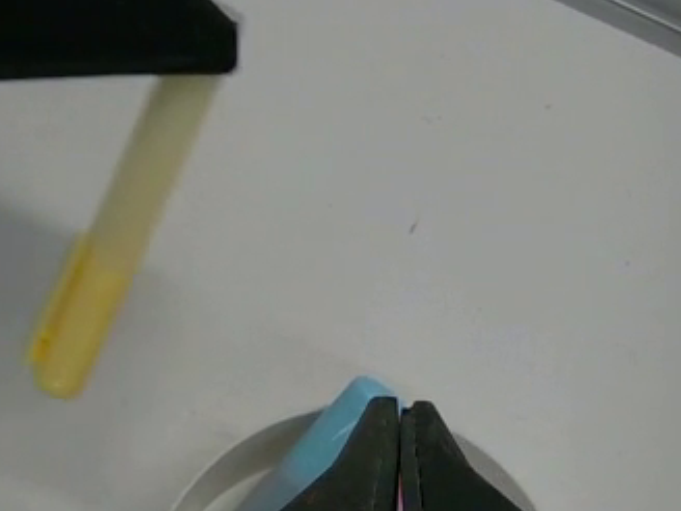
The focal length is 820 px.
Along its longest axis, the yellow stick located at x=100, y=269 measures nine centimetres.
